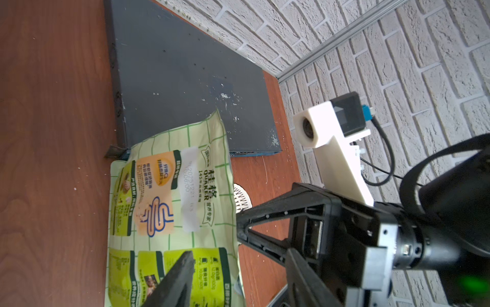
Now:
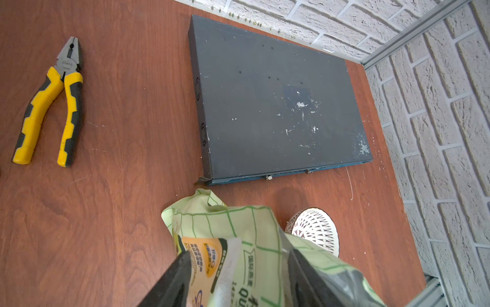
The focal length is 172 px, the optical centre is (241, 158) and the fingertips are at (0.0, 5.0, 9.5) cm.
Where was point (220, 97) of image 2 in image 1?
[139, 69]
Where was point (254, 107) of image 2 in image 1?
[178, 88]
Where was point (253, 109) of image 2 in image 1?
[176, 89]
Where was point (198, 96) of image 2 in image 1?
[113, 63]
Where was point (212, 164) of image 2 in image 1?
[127, 134]
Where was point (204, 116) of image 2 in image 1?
[119, 84]
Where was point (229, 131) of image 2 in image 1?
[147, 104]
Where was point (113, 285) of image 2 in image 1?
out of view
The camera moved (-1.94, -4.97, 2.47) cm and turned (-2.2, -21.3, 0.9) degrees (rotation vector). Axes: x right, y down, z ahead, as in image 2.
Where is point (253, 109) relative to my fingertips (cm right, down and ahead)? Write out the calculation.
Same point in image 1: (176, 89)
Lens distortion: small
With the camera's turn undone = (176, 89) rotated by (2.2, 21.3, -0.9) degrees = (241, 87)
Disparity in y = 87 − 109 = -22 px
Pixels from centre = 87 − 158 = -71 px
Depth = (focal length × move down − pixels from centre × move ahead) ÷ disparity = (172 × (-4.97) − (-71) × 2.47) ÷ (-22) = (-854.84 − (-175.37)) ÷ (-22) = -679.47 ÷ (-22) = 30.9 cm
Right of the camera ≈ 2.1 cm
Down from the camera ≈ -8.1 cm
Offset = (right, down, depth) − fingertips = (2.1, -8.1, 30.9) − (0.0, 5.0, 9.5) = (2.1, -13.1, 21.4) cm
Would closing now pinch that exact spot? no
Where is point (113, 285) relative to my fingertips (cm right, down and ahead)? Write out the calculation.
Same point in image 1: out of view, so can't triangulate
Depth by eye ≈ 22.0 cm
Right of the camera ≈ -16.4 cm
Down from the camera ≈ 15.3 cm
Offset = (right, down, depth) − fingertips = (-16.4, 15.3, 22.0) − (0.0, 5.0, 9.5) = (-16.4, 10.3, 12.5) cm
Would closing now pinch that exact spot? no
